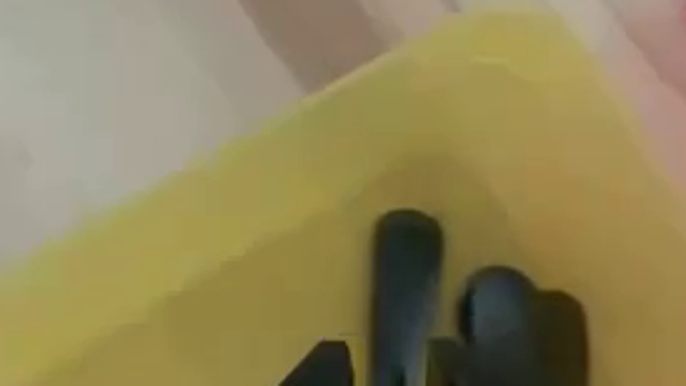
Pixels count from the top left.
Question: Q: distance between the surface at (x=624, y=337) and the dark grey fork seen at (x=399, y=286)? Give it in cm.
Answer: 6.1 cm or so.

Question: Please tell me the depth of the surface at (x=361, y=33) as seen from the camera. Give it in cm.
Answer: The camera is 23.0 cm from the surface at (x=361, y=33).

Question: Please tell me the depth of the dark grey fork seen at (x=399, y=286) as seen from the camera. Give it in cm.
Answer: 20.9 cm, roughly.

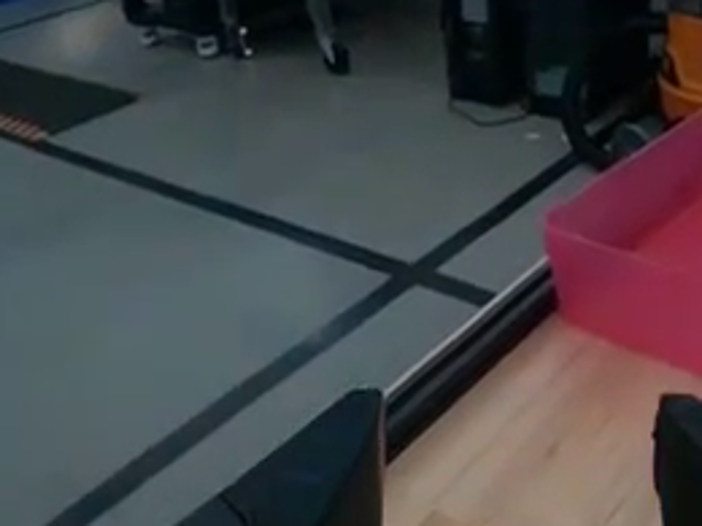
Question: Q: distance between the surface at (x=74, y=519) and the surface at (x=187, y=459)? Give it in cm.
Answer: 22.2 cm or so.

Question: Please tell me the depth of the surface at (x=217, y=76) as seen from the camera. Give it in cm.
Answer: The camera is 371.1 cm from the surface at (x=217, y=76).

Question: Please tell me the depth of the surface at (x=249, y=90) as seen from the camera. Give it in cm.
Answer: 353.1 cm, roughly.

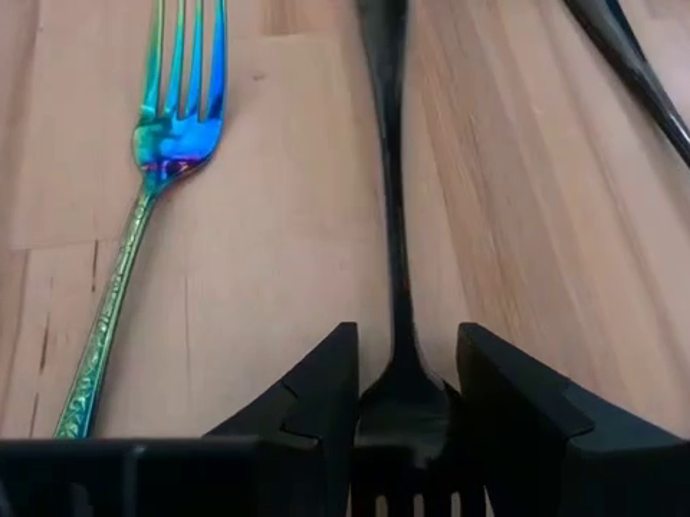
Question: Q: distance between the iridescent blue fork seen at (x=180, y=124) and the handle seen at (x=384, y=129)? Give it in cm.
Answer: 5.6 cm or so.

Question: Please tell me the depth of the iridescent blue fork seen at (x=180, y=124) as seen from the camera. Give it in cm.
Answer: The camera is 13.0 cm from the iridescent blue fork seen at (x=180, y=124).

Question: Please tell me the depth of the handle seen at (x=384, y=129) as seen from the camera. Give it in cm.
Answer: 13.3 cm, roughly.

